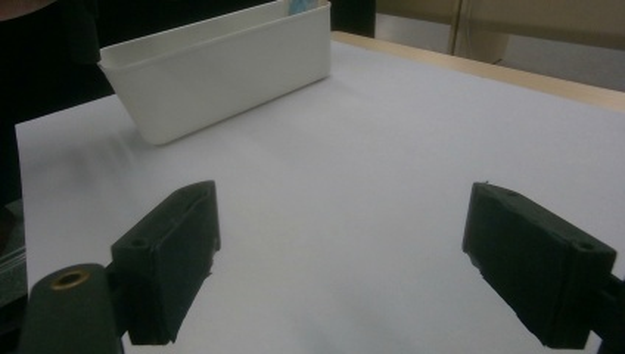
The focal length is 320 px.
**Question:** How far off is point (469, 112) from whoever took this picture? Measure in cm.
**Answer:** 34.7 centimetres

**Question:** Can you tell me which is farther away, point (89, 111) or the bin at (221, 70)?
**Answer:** point (89, 111)

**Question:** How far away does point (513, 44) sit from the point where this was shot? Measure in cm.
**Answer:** 221.2 centimetres

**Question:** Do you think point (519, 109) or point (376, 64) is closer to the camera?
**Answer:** point (519, 109)

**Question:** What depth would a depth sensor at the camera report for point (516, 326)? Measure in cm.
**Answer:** 17.5 centimetres

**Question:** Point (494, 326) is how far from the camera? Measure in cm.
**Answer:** 17.6 centimetres

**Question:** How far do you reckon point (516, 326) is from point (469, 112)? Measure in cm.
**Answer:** 23.7 centimetres

